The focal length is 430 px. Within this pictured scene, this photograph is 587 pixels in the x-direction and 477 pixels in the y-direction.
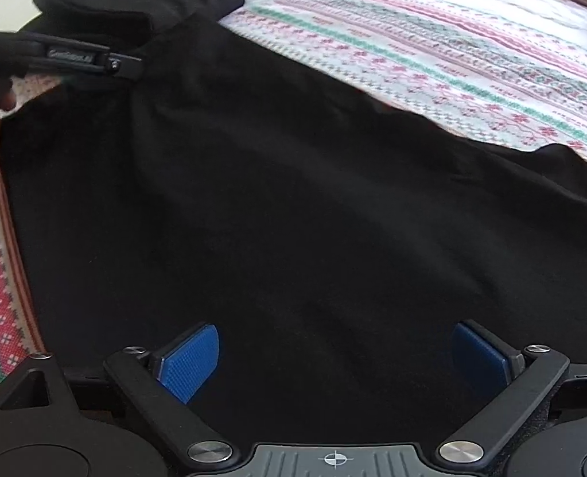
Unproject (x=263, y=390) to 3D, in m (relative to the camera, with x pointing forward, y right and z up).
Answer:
(0.168, -0.013, -0.062)

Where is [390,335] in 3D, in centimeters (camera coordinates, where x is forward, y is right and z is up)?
(17.9, 4.1, -4.2)

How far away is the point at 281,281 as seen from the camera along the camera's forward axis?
206 mm

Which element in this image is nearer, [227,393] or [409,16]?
[227,393]

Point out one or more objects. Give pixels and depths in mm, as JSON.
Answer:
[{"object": "pants", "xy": [336, 200], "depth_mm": 238}]

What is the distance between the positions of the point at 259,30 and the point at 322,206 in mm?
369

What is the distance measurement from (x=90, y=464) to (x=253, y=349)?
0.130 meters

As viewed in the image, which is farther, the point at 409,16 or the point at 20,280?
the point at 409,16

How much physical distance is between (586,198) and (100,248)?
0.970 feet

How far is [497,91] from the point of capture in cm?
35.8

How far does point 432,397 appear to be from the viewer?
0.155m

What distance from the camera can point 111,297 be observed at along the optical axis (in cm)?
20.3

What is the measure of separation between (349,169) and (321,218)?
0.150 feet

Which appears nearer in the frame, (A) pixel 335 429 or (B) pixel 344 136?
(A) pixel 335 429

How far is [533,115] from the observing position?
322mm

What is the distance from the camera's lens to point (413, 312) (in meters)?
0.185

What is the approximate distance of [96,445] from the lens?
0.057 meters

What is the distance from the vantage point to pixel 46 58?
0.935 feet
